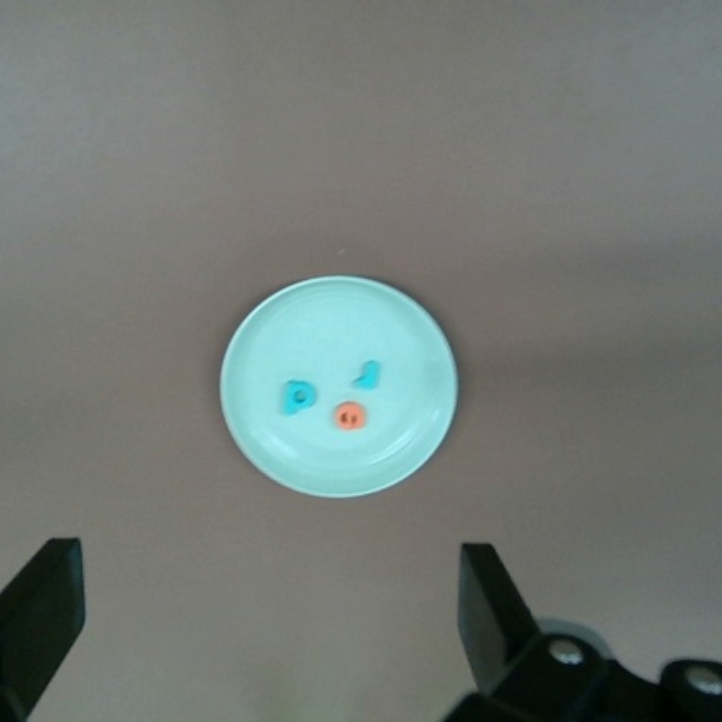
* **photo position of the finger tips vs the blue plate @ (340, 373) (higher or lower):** Lower.
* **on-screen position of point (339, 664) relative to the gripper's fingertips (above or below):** Below.
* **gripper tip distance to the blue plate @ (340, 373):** 40.6 centimeters.
